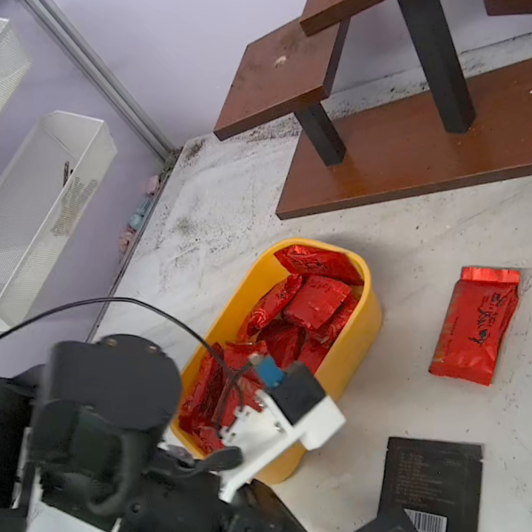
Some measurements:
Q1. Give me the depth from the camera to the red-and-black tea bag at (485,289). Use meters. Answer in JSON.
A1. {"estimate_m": 0.453}

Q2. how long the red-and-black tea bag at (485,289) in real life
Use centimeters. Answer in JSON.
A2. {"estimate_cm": 10.5}

